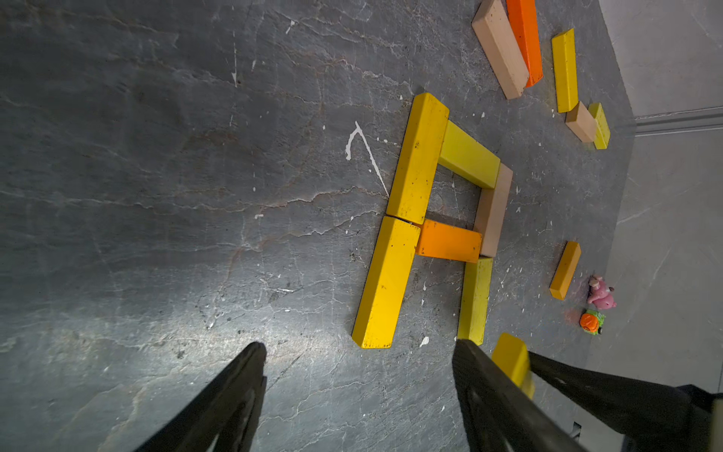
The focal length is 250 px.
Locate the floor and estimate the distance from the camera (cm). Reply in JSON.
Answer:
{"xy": [156, 195], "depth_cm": 11.7}

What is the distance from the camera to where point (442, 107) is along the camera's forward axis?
0.197m

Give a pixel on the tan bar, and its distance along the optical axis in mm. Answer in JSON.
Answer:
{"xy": [495, 212], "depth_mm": 257}

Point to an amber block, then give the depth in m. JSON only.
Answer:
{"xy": [566, 270], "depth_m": 0.399}

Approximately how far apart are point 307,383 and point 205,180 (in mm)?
139

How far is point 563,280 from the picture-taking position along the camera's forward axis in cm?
39.4

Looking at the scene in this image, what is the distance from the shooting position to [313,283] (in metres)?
0.167

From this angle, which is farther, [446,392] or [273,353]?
[446,392]

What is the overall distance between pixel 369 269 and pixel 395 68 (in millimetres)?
140

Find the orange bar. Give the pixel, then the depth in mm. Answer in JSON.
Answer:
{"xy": [449, 244], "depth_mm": 223}

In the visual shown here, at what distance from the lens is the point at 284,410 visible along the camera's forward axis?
165mm

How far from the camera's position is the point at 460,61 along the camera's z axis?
0.225m

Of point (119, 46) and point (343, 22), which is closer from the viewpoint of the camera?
point (119, 46)

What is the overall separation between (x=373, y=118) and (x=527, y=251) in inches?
11.48

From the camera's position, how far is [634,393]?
0.514 ft

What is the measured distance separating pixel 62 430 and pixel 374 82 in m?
0.232

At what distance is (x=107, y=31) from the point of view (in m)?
0.103

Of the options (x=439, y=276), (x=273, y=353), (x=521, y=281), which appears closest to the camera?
(x=273, y=353)

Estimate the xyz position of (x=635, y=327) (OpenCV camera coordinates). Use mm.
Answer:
(645, 245, 590)

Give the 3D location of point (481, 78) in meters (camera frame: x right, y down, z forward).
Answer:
(0.117, -0.125, 0.245)

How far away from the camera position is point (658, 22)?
16.86 inches
